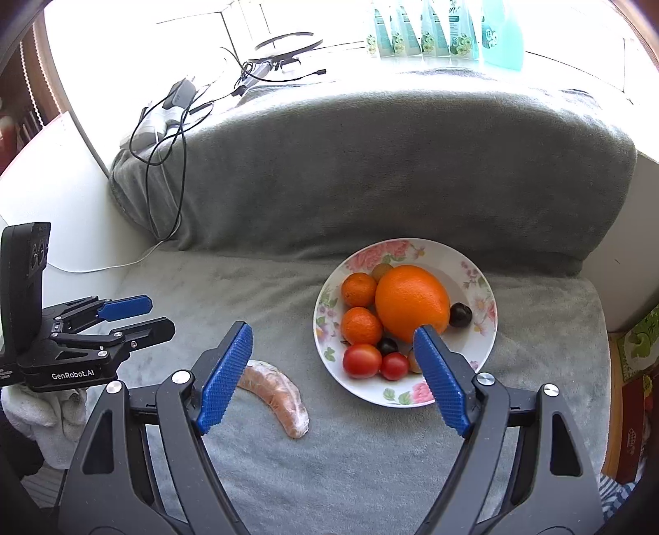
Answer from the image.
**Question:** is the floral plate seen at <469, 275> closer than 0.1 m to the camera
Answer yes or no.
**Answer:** No

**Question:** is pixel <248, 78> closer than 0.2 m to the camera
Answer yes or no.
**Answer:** No

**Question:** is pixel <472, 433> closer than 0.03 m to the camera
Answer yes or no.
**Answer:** No

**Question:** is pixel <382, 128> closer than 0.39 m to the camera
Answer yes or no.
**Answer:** Yes

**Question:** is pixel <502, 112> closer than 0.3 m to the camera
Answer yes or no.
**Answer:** Yes

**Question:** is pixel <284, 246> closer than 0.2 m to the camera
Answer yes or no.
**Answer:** No

